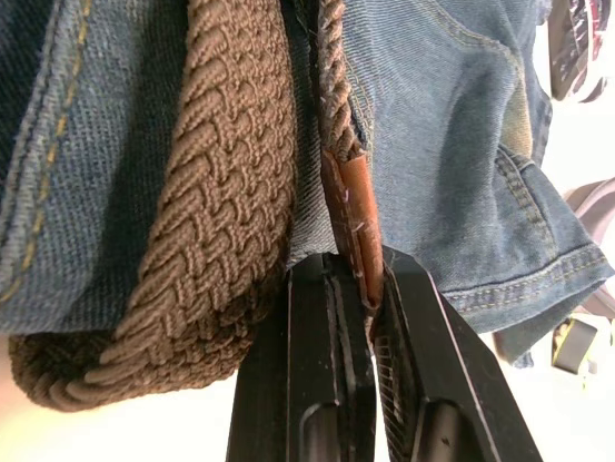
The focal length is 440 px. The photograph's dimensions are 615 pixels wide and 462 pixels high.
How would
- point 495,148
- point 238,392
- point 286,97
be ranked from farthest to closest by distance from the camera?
point 495,148
point 286,97
point 238,392

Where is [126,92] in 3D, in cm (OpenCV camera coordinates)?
(-3.1, -2.4, 7.5)

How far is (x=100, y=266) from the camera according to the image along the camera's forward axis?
0.071 meters

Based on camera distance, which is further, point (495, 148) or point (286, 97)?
point (495, 148)

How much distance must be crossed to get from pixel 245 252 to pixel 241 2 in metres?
0.044

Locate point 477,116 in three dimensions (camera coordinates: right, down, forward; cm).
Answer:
(7.8, -5.3, 19.8)

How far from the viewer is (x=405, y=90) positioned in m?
0.166

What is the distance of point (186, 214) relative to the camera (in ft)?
0.216

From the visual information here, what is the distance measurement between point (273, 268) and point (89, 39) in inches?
1.90

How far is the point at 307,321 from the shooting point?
64 mm

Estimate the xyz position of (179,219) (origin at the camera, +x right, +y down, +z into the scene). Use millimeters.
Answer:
(-19, -2, 66)

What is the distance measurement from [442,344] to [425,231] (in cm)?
12.8

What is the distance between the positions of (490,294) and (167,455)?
0.149 meters

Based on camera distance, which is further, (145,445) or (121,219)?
(145,445)

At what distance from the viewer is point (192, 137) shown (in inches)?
2.61

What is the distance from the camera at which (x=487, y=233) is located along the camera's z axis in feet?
0.632

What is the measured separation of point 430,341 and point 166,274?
4.0 cm

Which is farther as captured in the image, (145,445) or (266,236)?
(145,445)

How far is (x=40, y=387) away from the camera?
7.2cm

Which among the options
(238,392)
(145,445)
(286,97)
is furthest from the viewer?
(145,445)

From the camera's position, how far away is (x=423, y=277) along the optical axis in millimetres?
74

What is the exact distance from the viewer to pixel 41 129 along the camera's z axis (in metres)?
0.067

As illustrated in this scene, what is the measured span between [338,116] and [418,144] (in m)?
0.108
